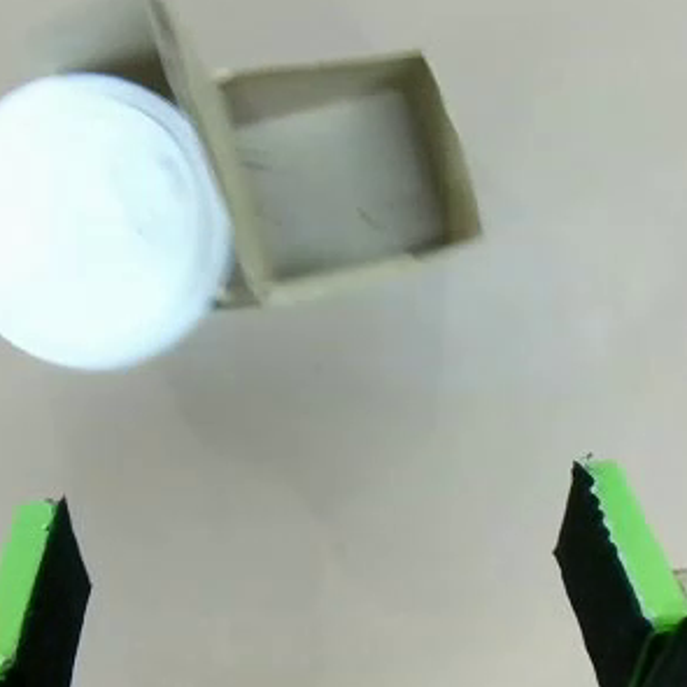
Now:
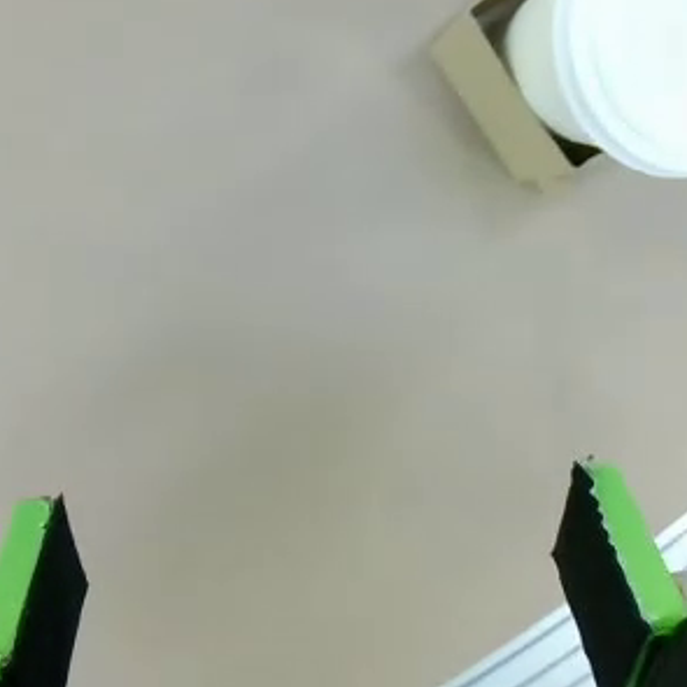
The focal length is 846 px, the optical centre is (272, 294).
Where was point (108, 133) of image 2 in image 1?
[422, 301]
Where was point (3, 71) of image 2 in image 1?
[341, 195]
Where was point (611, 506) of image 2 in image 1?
on the gripper
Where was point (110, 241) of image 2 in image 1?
[384, 403]
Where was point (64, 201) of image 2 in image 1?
[354, 348]
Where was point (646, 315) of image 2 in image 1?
out of view
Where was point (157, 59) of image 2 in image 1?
[494, 249]
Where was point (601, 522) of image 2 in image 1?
on the gripper
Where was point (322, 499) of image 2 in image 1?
out of view
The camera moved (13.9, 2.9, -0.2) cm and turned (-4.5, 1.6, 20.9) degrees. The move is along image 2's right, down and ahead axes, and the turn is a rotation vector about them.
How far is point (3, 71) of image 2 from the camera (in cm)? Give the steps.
Same point in image 1: (341, 195)
Lens distortion: too large to triangulate
Estimated depth ≈ 41.8 cm
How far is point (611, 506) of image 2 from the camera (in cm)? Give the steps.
Same point in image 1: it moves with the camera, so can't triangulate
Estimated depth ≈ 11.9 cm
